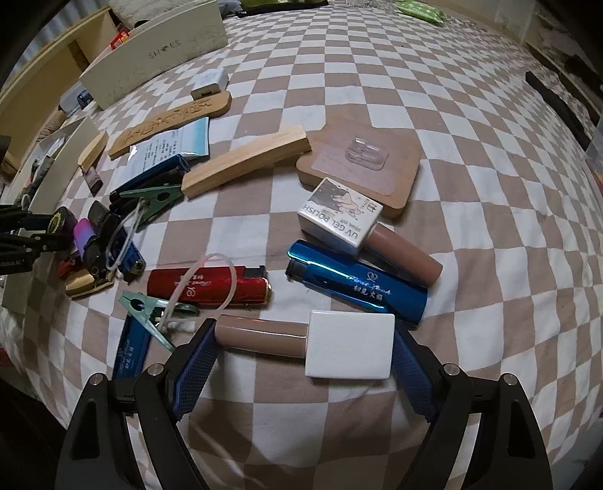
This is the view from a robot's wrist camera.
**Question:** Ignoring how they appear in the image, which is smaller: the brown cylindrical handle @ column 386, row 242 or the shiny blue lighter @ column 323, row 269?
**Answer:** The brown cylindrical handle

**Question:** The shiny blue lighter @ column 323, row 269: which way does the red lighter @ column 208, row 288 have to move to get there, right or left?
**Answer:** Right

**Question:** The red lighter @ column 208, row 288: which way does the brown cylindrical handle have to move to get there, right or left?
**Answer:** Left

